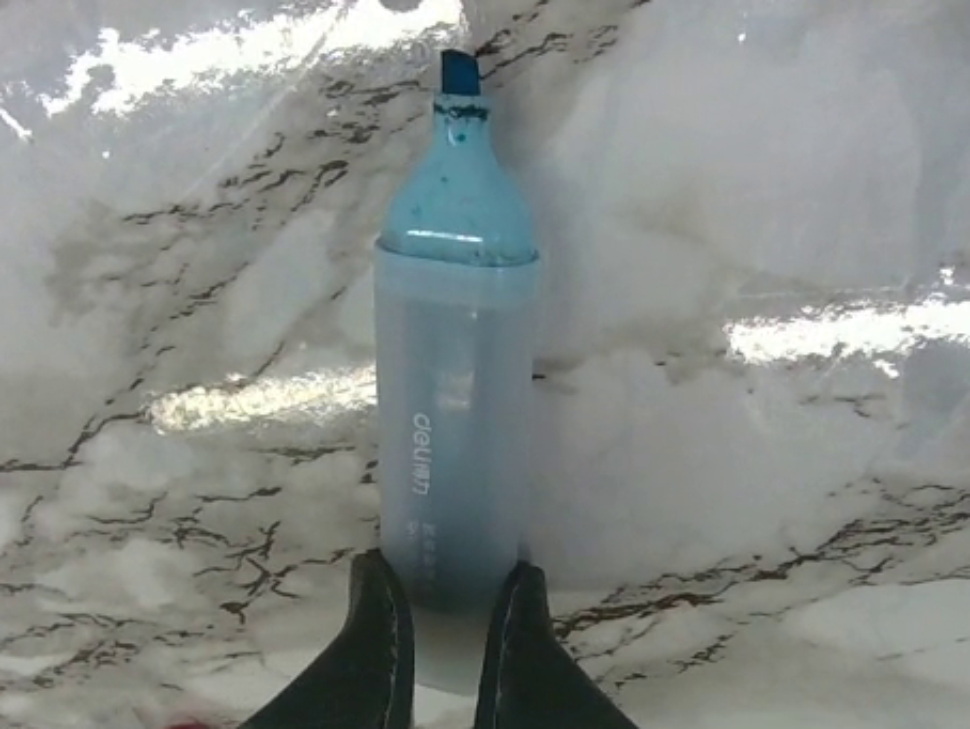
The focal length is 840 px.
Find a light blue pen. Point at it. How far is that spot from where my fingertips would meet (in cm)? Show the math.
Where the fingertips would meet: pixel (467, 586), depth ≈ 14.9 cm
Light blue pen: pixel (456, 246), depth ≈ 10.8 cm
Ahead = object depth − fingertip depth = 10.8 − 14.9 = -4.1 cm
Right of the fingertips ≈ 0.0 cm
Down from the fingertips ≈ -4.9 cm
Distance = √(ahead² + right² + down²) = √((-4.1)² + 0.0² + (-4.9)²) = 6.4 cm
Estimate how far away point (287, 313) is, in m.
0.133
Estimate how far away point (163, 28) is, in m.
0.114
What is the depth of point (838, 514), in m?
0.139
